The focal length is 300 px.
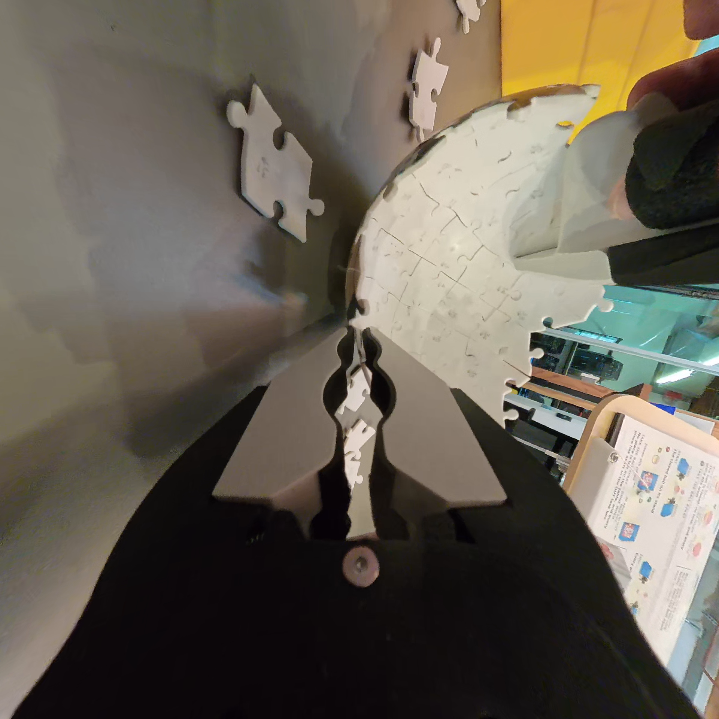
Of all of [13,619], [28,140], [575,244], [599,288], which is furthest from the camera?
[599,288]

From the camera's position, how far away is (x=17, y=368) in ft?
0.211

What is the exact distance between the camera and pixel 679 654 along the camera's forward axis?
3.003m

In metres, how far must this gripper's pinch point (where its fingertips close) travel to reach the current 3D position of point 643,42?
0.220

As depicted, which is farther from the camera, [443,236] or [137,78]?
[443,236]

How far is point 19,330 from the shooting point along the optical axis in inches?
2.47

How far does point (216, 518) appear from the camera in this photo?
2.37 inches

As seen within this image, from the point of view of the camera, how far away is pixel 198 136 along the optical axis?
78 mm

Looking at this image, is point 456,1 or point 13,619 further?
point 456,1

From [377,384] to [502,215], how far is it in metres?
0.108

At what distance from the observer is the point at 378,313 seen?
0.467ft

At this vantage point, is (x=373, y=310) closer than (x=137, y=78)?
No

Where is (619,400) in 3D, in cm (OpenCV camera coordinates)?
(29.5, 4.7, 34.2)

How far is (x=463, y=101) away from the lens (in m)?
0.185

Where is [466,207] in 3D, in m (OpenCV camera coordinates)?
(0.049, -0.070, 0.138)

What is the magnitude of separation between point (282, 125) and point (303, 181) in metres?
0.016

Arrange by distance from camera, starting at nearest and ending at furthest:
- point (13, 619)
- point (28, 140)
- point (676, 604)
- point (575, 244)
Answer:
point (28, 140)
point (13, 619)
point (575, 244)
point (676, 604)

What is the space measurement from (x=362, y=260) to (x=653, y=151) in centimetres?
9.2

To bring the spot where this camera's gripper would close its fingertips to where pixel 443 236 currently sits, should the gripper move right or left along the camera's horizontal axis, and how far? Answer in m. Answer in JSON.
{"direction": "right", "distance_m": 0.041}

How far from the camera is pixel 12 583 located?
0.075 meters

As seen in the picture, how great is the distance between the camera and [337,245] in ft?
0.438

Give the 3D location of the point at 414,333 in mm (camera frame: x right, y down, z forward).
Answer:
(31, -15, 170)

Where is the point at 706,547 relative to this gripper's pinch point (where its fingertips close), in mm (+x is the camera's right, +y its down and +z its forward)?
(451, 260, 240)

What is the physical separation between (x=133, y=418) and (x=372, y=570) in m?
0.078

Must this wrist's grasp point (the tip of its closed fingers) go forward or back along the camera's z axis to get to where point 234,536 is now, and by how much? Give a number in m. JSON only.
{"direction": "back", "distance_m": 0.095}

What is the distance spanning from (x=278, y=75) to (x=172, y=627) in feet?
0.429

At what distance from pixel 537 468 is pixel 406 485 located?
0.102 feet
